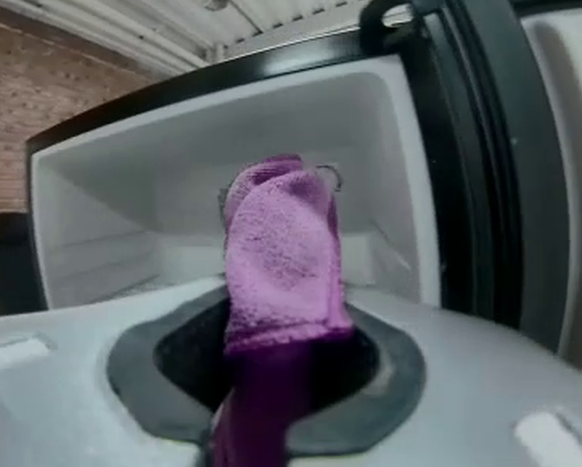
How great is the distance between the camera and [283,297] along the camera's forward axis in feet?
0.289

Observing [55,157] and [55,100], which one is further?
[55,100]

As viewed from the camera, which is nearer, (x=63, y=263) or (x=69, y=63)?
(x=63, y=263)

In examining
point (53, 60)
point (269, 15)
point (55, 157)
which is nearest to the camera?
point (55, 157)

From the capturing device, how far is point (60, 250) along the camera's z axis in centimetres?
23.1

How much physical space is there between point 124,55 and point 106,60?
0.200 m

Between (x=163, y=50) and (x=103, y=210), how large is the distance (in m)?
2.114

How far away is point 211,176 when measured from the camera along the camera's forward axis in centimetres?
31.6

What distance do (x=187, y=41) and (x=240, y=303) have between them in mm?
2841

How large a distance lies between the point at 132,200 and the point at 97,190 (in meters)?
0.065

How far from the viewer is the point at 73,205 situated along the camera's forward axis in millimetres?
240

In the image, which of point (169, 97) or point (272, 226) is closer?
point (272, 226)

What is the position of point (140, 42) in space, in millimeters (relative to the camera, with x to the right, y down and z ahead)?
(-1216, -1454, 1307)

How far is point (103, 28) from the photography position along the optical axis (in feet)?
3.270

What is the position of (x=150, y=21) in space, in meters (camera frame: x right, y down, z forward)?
(-1.293, -1.849, 1.417)

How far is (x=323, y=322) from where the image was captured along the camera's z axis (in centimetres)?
8.4

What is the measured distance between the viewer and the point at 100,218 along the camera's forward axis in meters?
0.285

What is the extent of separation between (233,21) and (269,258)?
2.604 m

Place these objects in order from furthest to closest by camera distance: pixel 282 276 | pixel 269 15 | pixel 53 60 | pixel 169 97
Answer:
1. pixel 269 15
2. pixel 53 60
3. pixel 169 97
4. pixel 282 276

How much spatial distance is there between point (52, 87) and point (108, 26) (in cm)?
61.4

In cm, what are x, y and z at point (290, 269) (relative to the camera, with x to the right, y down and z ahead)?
(0.0, 1.3, 9.1)

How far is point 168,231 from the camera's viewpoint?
367mm

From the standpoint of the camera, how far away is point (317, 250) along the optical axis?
0.307 feet
